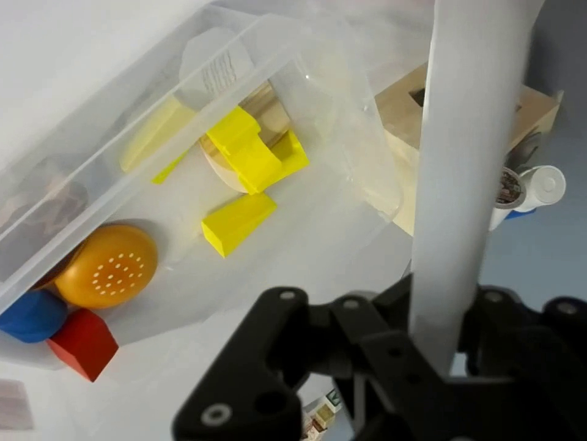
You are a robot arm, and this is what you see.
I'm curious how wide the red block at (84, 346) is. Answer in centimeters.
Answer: About 4.5cm, judging by the image.
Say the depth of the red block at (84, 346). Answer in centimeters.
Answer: The red block at (84, 346) sits about 33.3cm away.
